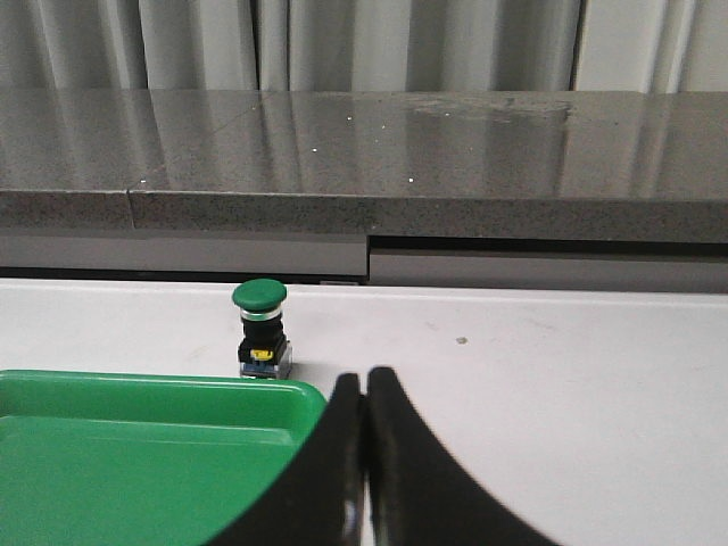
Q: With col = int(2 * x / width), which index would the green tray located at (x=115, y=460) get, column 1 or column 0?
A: column 0
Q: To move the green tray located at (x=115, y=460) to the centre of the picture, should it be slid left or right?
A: right
